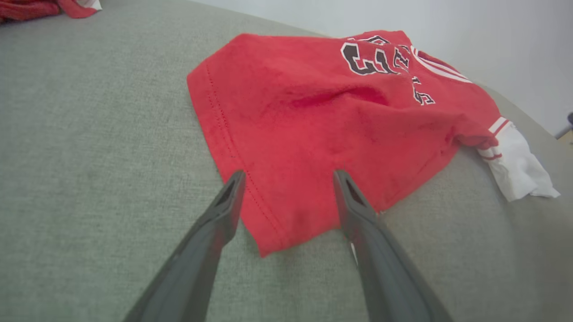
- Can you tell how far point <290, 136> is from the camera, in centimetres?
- approximately 16.4 centimetres
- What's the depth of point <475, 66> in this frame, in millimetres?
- approximately 674 millimetres
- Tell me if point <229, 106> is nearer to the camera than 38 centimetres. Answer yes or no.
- yes
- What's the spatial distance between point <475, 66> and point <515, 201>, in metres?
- approximately 0.696 metres
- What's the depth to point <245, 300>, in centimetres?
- approximately 11.7 centimetres
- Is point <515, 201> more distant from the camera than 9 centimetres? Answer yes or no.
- yes
